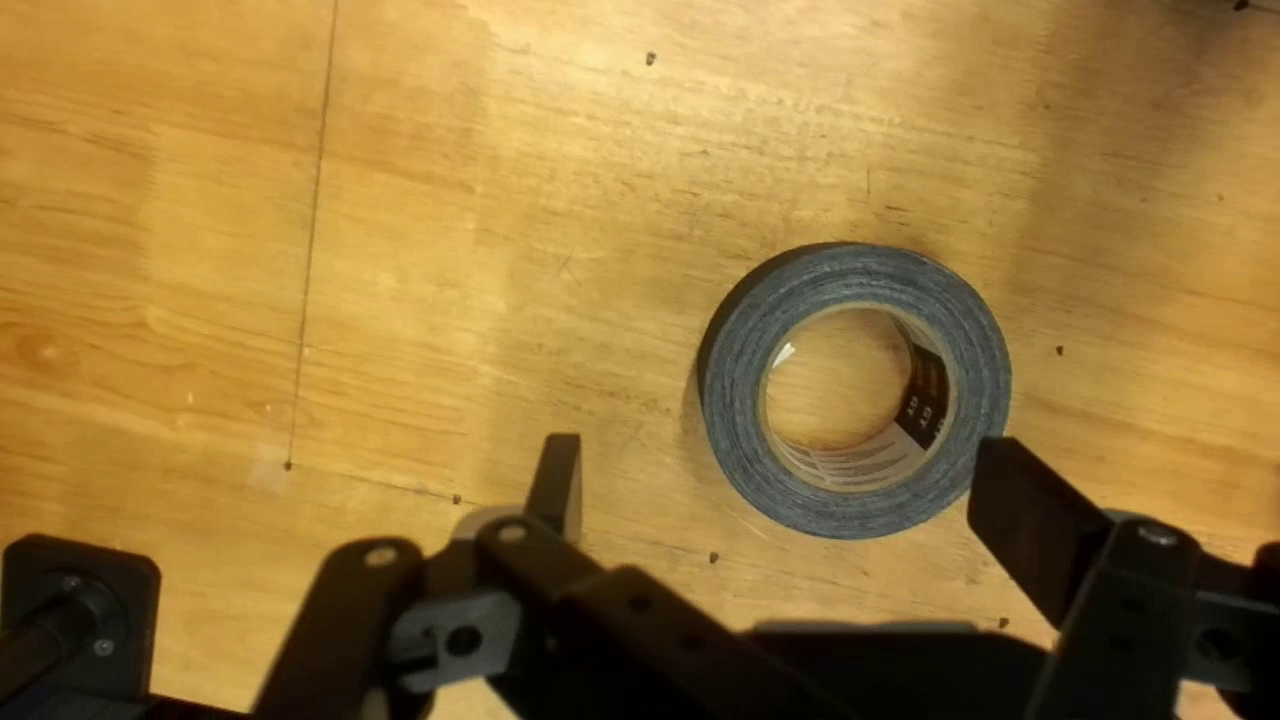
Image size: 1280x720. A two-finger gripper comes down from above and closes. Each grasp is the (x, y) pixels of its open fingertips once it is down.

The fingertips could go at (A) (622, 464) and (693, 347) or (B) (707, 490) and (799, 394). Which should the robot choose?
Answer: B

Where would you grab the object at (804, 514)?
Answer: [[719, 489], [797, 415]]

